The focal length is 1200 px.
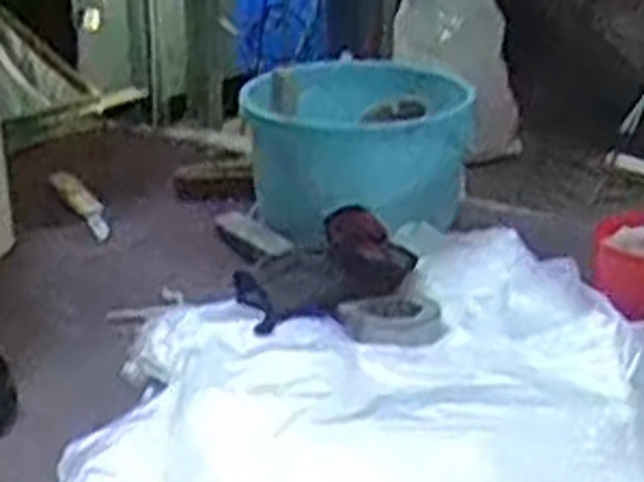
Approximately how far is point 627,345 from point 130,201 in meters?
0.569

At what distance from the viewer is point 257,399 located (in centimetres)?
80.9

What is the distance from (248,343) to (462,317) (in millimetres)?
167

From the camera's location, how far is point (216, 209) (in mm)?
1214

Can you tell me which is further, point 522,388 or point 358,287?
point 358,287

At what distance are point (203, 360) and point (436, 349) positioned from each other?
0.560 ft

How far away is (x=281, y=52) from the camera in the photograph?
2.945m

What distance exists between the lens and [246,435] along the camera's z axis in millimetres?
771

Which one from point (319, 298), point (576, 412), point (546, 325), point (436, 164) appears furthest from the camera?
point (436, 164)

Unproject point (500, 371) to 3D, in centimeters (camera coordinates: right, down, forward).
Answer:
(12.3, 9.0, 82.7)

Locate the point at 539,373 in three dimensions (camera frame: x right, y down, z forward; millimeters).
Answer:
(147, 90, 811)

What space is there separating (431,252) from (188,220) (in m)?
0.271

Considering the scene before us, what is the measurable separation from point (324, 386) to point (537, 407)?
5.69 inches

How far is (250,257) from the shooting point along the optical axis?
1.096 m

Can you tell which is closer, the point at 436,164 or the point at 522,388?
the point at 522,388

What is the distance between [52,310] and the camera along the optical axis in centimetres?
103.1

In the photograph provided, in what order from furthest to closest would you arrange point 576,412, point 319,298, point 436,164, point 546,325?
point 436,164, point 319,298, point 546,325, point 576,412

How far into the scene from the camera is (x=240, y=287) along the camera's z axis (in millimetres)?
1000

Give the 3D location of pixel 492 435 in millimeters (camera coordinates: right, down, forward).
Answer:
(108, 124, 760)

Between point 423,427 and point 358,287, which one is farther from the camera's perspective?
point 358,287

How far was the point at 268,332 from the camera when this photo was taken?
2.939ft

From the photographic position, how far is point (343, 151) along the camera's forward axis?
110.6 centimetres

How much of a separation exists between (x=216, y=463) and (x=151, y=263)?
0.381 meters
